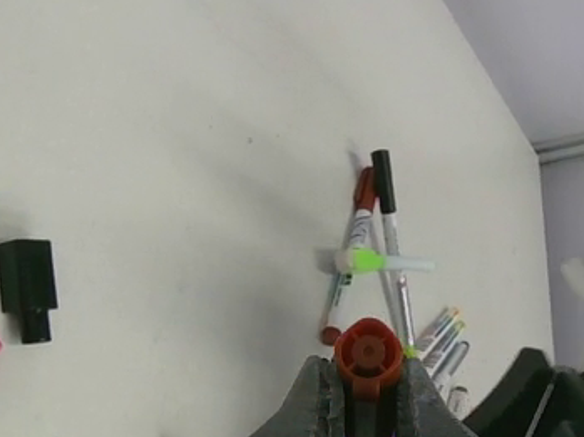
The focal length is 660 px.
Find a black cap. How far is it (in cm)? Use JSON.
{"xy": [25, 260], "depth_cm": 20.5}
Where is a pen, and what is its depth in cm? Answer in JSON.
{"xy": [363, 188], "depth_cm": 43.1}
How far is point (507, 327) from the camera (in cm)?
70.0
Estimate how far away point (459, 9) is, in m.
0.70
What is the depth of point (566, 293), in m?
0.91
